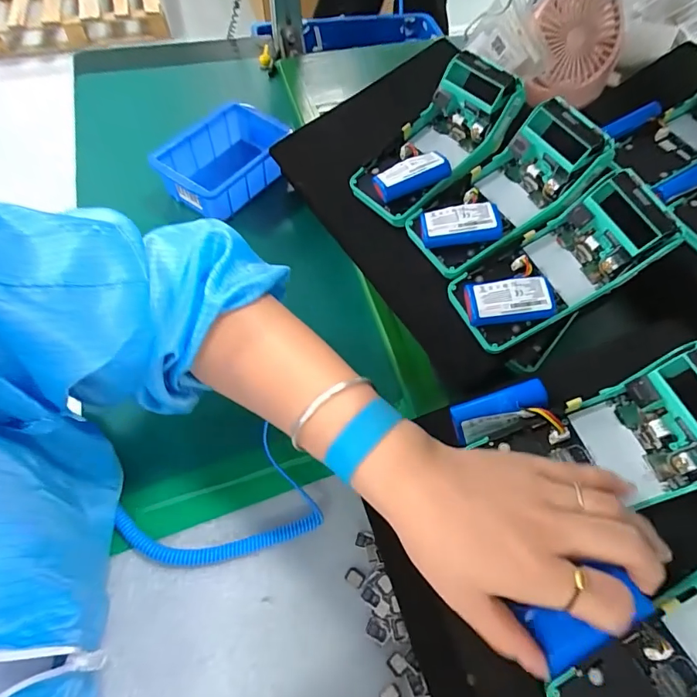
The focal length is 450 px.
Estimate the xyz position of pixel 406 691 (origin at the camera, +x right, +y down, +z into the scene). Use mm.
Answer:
(41, 242, 314)

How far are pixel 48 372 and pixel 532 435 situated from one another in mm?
301

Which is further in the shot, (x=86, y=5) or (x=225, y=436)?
(x=86, y=5)

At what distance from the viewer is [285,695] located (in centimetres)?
31.1

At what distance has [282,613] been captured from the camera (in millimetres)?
334

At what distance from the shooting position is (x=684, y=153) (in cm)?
50.3

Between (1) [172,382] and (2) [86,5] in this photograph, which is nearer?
(1) [172,382]

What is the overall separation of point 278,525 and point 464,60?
1.480 ft

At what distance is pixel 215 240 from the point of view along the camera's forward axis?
280 mm

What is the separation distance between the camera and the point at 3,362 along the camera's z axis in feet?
0.695

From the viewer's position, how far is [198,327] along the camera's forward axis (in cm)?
26.3

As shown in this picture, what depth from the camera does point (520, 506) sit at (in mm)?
230

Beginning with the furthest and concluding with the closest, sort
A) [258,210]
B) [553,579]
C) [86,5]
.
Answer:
1. [86,5]
2. [258,210]
3. [553,579]

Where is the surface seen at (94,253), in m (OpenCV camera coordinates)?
(-0.141, -0.053, 0.248)

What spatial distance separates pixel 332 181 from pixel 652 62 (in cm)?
45.2

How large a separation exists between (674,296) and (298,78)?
1.838 feet

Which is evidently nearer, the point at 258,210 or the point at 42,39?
the point at 258,210

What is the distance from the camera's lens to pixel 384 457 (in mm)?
256

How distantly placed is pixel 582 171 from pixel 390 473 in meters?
0.309

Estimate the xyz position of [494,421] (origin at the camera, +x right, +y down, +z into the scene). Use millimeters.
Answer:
(104, 52, 316)

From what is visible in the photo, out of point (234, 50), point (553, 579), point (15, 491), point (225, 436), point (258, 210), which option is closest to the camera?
point (553, 579)

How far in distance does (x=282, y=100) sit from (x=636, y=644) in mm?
732

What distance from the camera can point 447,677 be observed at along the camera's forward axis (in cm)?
29.3
